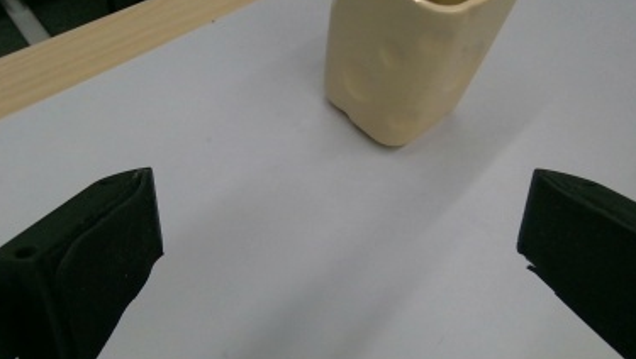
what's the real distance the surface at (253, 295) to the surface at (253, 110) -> about 136 mm
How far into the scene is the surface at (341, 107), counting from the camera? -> about 264 mm
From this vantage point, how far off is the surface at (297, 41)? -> about 319 mm
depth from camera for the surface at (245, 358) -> about 184 mm
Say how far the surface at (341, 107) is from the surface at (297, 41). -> about 94 mm
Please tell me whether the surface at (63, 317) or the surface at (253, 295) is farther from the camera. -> the surface at (253, 295)
